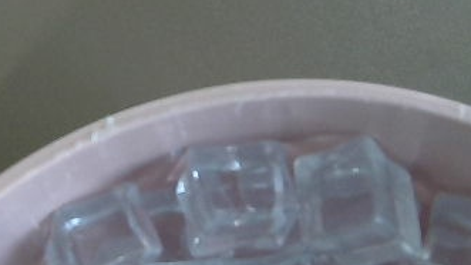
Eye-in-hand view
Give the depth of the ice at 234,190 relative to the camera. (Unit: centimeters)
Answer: 15.3 centimeters
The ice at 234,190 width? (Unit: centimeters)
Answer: 2.6 centimeters
